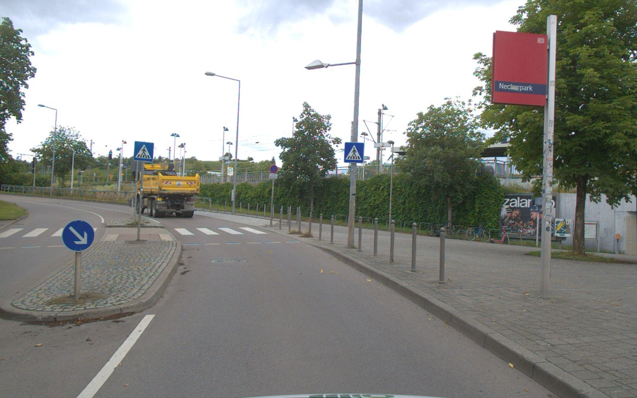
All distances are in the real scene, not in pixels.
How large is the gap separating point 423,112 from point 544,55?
31266 mm

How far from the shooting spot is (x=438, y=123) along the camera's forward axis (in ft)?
119

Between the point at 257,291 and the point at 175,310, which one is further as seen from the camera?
the point at 257,291

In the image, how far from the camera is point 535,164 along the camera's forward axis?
18034 mm

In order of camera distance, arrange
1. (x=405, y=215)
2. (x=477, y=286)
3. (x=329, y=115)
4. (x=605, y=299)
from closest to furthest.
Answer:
(x=605, y=299), (x=477, y=286), (x=405, y=215), (x=329, y=115)

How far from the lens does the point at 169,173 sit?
37.5 meters

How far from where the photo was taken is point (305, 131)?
144ft

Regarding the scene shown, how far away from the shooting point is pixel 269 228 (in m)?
25.4

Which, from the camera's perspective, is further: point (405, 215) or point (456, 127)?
point (405, 215)

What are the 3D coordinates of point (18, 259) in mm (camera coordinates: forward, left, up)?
(13687, 7811, -1542)

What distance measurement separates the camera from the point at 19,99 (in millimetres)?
41191

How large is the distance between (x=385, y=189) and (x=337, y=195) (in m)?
4.90

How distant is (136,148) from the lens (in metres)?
17.0

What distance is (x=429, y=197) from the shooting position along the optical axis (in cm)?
3987

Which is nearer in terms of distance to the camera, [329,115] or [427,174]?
[427,174]

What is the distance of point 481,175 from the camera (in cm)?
3783

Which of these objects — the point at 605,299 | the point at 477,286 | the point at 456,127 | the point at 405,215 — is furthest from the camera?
the point at 405,215

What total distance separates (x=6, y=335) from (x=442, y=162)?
3201 cm

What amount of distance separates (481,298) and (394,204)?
3412 cm

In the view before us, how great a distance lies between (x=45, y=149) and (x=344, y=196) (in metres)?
47.1

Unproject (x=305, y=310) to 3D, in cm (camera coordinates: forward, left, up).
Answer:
(743, 25, -151)

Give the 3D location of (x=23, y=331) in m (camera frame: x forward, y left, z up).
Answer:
(6.21, 3.48, -1.51)

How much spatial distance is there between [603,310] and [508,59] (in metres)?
3.53
